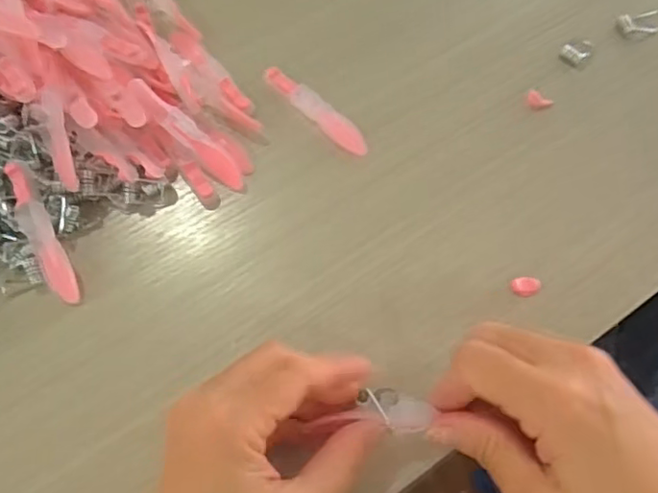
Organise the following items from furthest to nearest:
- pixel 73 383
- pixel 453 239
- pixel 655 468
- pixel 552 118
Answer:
pixel 552 118, pixel 453 239, pixel 73 383, pixel 655 468

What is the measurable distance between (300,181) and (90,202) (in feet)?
0.378

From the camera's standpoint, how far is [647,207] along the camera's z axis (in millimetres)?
336

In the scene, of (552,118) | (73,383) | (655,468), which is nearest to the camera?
(655,468)

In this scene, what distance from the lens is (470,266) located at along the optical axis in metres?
0.321

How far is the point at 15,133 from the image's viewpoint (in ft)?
1.061

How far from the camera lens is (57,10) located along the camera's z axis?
13.78 inches

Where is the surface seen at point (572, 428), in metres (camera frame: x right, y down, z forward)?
(0.086, 0.064, 0.211)

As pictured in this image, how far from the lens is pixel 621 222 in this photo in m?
0.333

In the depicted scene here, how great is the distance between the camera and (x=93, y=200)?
1.074ft

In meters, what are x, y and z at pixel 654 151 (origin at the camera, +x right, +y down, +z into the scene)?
(0.192, -0.056, 0.352)

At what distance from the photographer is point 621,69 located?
0.374m

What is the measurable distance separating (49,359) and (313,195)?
0.161m

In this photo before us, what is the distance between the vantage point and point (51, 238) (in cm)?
30.6

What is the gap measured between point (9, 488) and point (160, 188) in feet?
0.537

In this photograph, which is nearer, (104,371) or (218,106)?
(104,371)

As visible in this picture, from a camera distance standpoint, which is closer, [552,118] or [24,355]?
[24,355]

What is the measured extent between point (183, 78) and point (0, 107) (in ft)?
0.330

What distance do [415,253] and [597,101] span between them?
15.5 cm

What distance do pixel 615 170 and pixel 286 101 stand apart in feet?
0.642

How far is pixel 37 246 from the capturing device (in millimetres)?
303

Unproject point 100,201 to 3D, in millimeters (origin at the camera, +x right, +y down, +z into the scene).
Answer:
(-125, -24, 328)

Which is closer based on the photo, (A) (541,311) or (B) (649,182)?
(A) (541,311)
